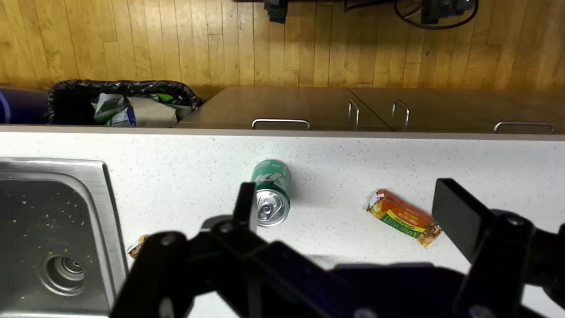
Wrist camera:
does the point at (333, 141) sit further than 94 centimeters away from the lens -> no
